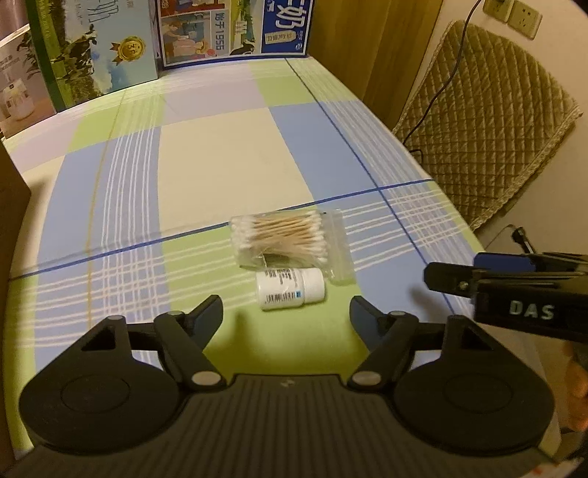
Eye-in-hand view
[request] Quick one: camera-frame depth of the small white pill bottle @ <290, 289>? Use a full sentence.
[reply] The distance from the camera to the small white pill bottle @ <290, 289> is 7.3 inches.
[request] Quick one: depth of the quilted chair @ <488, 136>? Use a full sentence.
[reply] The distance from the camera to the quilted chair @ <488, 136> is 20.0 inches.
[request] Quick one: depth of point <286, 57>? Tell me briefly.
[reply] The distance from the camera to point <286, 57> is 17.9 inches.
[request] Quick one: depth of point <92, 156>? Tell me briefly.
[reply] The distance from the camera to point <92, 156> is 10.6 inches.
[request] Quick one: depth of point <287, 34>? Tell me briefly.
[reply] The distance from the camera to point <287, 34> is 16.3 inches.
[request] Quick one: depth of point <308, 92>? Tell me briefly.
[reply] The distance from the camera to point <308, 92> is 15.0 inches.
